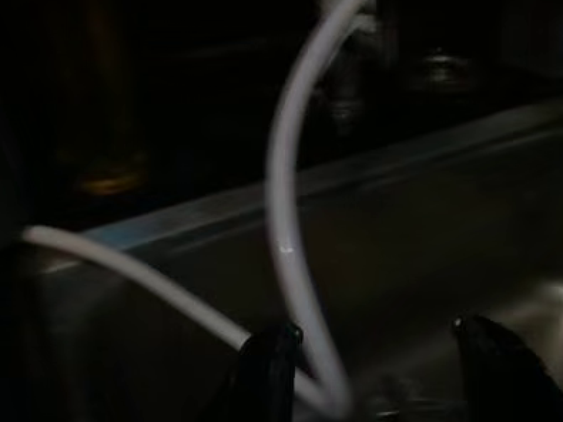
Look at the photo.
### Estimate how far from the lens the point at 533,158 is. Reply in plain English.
That's 48.6 cm.

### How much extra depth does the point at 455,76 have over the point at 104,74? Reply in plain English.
Around 13.8 cm, I think.

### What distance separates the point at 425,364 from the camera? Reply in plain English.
Roughly 51.5 cm from the viewpoint.

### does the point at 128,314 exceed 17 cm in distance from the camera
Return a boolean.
True

